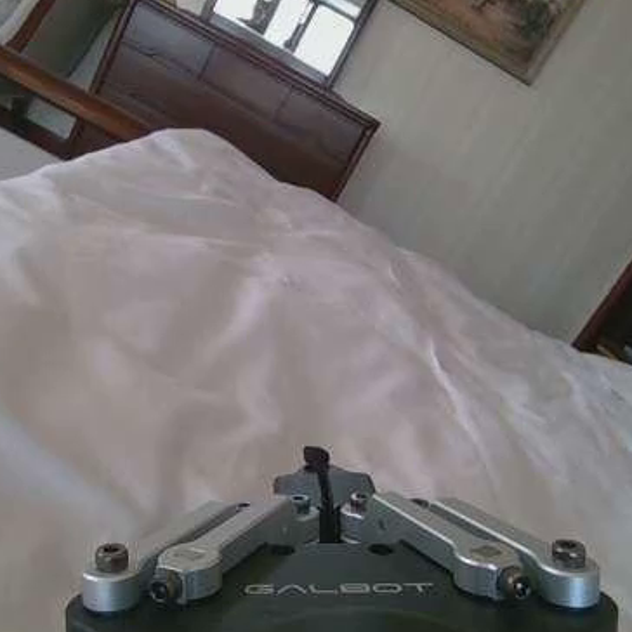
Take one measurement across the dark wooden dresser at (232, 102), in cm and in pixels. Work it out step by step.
Actual size: about 113.1 cm
Edges: (111, 38), (353, 166)
Apparent size = sqrt((353 - 111)^2 + (166 - 38)^2) = 274 px
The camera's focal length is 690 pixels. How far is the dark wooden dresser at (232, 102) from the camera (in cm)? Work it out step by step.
Distance from the camera = focal length * actual size / apparent size = 690 * 113.1 / 274 = 284.8 cm
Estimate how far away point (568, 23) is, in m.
3.201
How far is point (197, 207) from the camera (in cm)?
80.0
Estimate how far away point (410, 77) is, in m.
3.296
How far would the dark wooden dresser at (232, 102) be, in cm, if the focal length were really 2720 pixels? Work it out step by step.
Distance from the camera = focal length * actual size / apparent size = 2720 * 113.1 / 274 = 1122.7 cm
